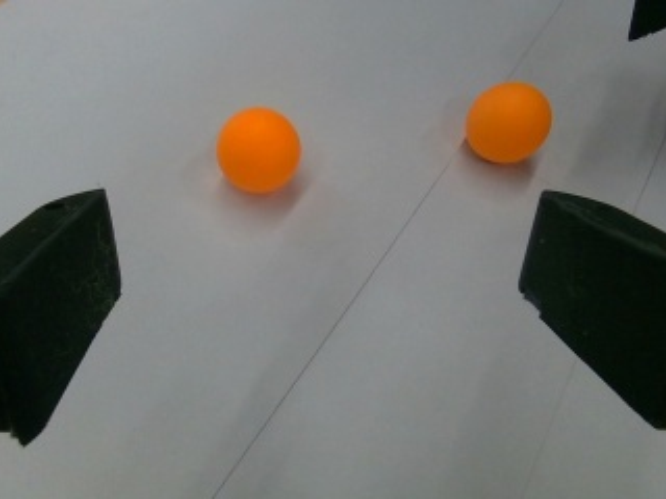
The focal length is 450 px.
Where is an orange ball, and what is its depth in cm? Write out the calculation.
Pixel: (510, 111)
Endpoints: (508, 84), (508, 163)
Apparent span = 163 - 84 = 79 px
Real span: about 3.8 cm
Depth = focal length * real span / apparent span = 450 * 3.8 / 79 = 21.6 cm
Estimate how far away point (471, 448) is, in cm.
17.3
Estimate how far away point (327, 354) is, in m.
0.19
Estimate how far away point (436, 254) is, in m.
0.22
